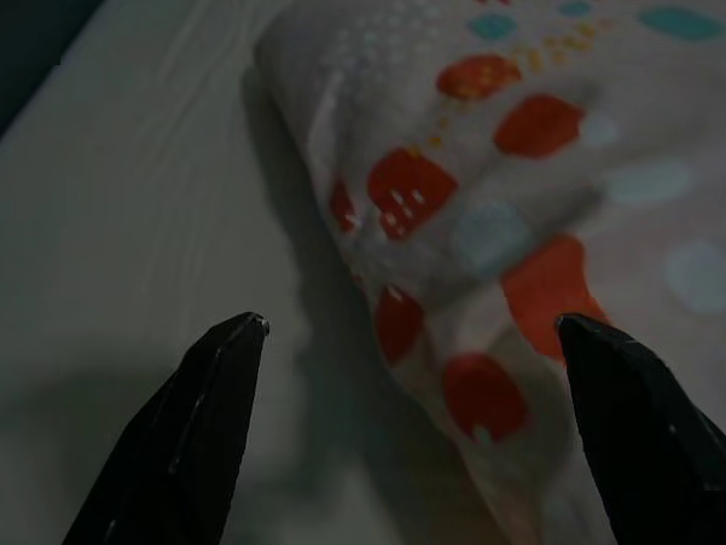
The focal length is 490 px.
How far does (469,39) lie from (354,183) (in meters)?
0.086

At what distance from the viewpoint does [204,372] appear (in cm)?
8.2

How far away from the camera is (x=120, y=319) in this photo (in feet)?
0.844

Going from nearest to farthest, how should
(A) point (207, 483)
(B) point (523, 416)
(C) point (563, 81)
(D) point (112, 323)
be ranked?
(A) point (207, 483), (B) point (523, 416), (C) point (563, 81), (D) point (112, 323)

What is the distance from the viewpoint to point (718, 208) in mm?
135

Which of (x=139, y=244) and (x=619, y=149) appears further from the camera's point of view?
(x=139, y=244)

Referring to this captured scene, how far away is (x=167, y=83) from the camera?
15.81 inches

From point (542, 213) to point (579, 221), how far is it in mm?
14

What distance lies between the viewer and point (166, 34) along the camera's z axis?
0.453 metres

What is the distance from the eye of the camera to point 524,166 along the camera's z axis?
16.8 centimetres

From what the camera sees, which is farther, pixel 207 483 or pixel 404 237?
pixel 404 237

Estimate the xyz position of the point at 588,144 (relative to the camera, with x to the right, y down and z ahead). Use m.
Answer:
(0.074, -0.042, 0.159)

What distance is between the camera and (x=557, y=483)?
118mm

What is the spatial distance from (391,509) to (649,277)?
13.2 centimetres

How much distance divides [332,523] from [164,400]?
5.57 inches

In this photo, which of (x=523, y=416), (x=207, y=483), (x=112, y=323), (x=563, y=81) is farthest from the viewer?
(x=112, y=323)

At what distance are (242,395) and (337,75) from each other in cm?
20.7

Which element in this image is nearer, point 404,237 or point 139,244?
point 404,237

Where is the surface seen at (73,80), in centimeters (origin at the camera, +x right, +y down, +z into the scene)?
(-23.0, -15.3, 39.4)

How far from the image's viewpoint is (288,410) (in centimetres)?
22.1

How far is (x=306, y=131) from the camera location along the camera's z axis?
0.863 ft

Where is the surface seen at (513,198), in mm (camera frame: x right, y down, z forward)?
(50, -24, 162)
